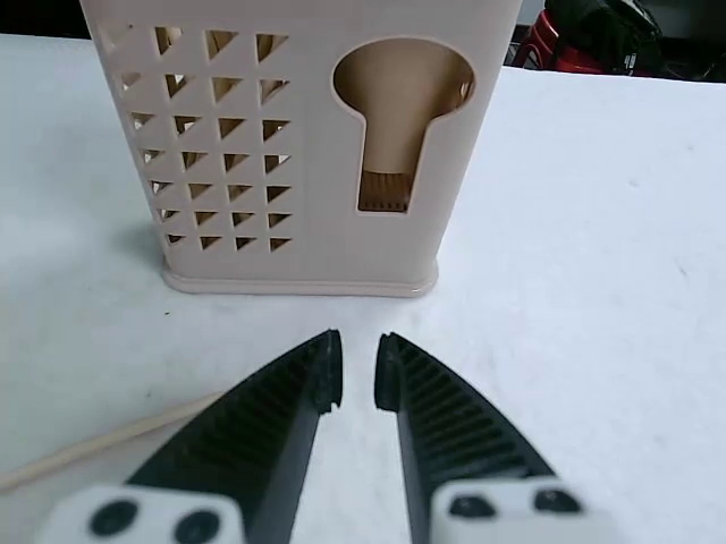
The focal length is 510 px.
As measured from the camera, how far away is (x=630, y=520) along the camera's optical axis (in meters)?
0.202

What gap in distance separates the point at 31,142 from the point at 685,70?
7.800ft

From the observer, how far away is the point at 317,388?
12.4cm

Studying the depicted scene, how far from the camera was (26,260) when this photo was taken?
0.839ft

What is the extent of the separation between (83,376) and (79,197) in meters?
0.117

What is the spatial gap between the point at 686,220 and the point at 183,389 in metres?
0.313

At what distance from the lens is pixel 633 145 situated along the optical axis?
1.240 feet

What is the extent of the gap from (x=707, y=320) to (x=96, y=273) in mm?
317

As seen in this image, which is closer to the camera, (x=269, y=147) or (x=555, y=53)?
(x=269, y=147)

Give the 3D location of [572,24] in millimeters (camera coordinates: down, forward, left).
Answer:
(-565, 1169, -457)

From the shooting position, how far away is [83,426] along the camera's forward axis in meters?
0.205

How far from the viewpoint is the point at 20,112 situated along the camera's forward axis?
33.2cm

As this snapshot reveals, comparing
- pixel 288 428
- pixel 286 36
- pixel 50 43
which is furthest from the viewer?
pixel 50 43

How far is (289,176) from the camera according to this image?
19.3 cm

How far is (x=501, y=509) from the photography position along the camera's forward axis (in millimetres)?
73

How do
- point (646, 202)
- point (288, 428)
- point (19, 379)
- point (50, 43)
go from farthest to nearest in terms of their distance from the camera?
point (50, 43), point (646, 202), point (19, 379), point (288, 428)

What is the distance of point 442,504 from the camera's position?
74mm

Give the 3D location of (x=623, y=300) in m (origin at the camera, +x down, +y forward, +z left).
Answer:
(0.015, 0.278, -0.136)

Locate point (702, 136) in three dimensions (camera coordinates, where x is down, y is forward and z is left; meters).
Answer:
(-0.105, 0.395, -0.255)

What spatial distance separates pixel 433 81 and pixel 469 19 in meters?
0.024

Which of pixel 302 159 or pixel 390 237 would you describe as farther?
pixel 390 237

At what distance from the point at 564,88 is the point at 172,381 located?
1.227 ft

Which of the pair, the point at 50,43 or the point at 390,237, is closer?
the point at 390,237
